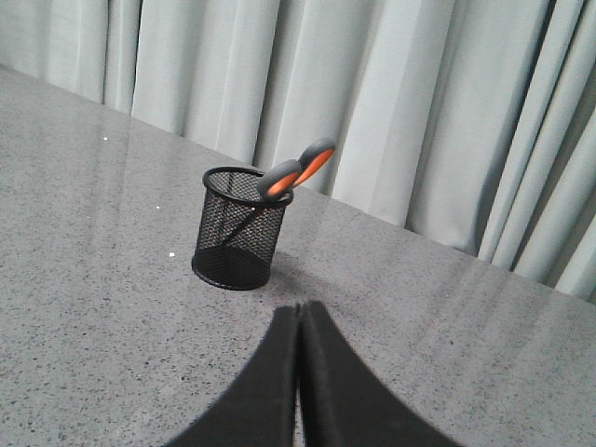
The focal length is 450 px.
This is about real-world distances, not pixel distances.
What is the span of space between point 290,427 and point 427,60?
2.104 feet

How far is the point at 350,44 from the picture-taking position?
2.277 feet

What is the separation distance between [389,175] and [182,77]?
0.416 meters

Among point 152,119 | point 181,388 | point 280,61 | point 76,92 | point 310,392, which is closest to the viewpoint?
point 310,392

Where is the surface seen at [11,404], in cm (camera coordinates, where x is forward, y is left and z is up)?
(27.8, 17.6, -11.6)

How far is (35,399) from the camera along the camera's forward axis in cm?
28.6

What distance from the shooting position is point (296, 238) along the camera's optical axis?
58.2cm

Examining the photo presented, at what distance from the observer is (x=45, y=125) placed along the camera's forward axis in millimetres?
719

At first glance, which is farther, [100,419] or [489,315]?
[489,315]

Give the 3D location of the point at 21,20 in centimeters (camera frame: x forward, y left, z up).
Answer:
(93.8, 57.1, 39.4)

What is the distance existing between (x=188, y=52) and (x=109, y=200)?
379 mm

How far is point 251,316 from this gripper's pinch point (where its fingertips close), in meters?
0.305

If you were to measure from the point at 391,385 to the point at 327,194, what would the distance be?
1.413 ft

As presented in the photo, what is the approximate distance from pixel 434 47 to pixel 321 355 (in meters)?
0.626

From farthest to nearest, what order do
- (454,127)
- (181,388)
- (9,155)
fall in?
1. (454,127)
2. (9,155)
3. (181,388)

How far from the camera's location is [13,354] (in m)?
0.312

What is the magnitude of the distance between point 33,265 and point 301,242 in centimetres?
29.0

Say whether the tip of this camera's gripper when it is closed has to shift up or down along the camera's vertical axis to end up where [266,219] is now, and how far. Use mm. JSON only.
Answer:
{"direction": "up", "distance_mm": 27}

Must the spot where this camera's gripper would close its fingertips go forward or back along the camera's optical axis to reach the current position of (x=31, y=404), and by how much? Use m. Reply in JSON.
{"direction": "forward", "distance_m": 0.164}

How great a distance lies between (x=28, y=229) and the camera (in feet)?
1.479

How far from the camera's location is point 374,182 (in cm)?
70.4

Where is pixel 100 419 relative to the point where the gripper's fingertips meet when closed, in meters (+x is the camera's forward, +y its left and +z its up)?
(0.167, 0.125, -0.095)

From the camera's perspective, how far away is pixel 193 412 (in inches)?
12.06

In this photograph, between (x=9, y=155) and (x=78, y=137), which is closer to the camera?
(x=9, y=155)

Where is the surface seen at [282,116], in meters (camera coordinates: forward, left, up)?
(0.744, 0.031, 0.158)

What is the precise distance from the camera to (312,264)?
1.743 feet

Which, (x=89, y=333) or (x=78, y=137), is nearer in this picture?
(x=89, y=333)
